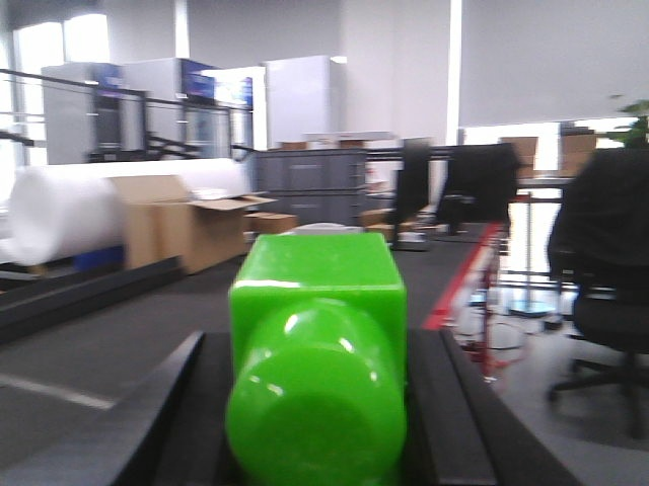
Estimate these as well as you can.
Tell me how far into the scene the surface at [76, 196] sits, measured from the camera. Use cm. Roughly 160cm.
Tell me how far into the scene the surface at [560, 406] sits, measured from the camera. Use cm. Roughly 217cm.
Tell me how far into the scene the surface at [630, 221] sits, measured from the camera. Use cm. Roughly 225cm.
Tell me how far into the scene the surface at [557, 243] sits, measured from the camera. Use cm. Roughly 234cm.
